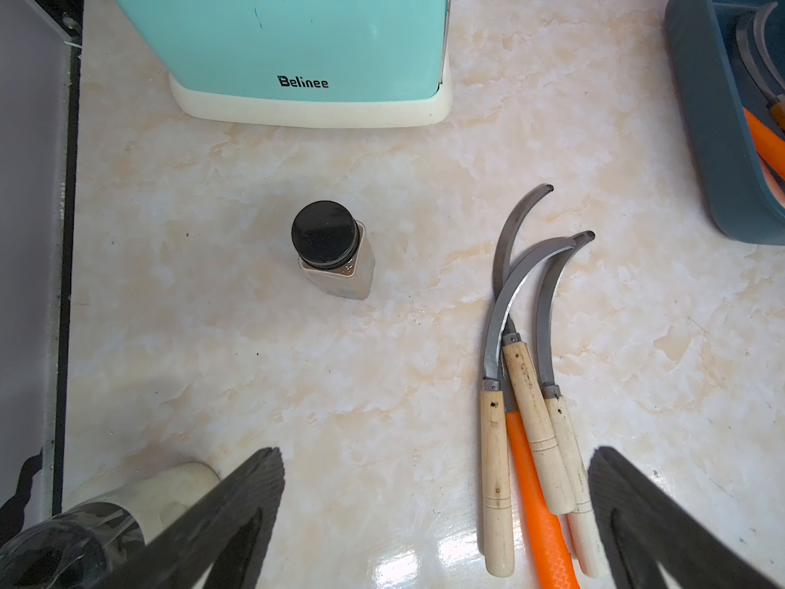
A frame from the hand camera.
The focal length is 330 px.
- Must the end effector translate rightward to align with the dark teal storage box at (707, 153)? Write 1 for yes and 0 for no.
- 1
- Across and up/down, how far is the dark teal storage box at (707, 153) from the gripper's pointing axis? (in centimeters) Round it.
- 29 cm right / 4 cm up
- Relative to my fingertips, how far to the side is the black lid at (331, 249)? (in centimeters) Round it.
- 6 cm left
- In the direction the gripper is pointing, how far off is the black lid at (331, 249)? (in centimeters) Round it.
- 14 cm
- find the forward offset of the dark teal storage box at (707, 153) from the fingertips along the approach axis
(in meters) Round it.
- 0.31 m
